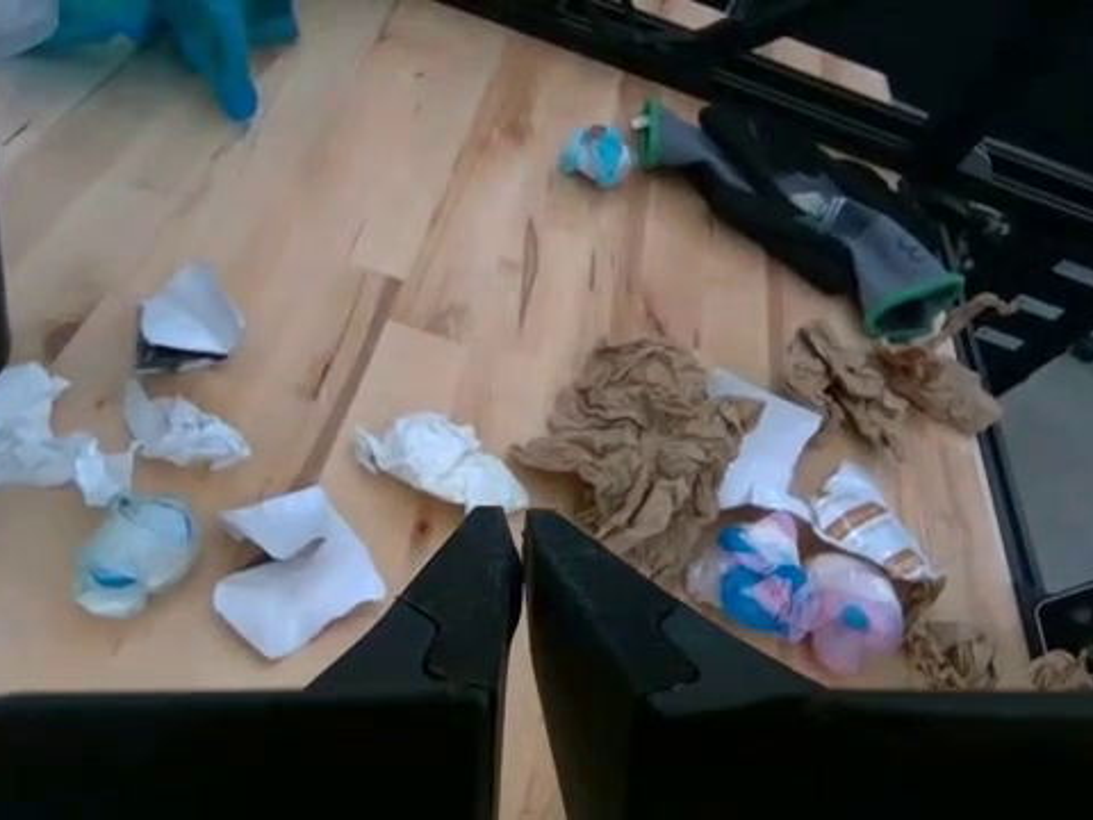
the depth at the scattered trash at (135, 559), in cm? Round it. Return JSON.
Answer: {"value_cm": 26}
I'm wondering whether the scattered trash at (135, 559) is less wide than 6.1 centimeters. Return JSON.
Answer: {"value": true}
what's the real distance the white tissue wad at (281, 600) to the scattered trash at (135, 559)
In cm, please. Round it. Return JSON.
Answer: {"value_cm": 6}
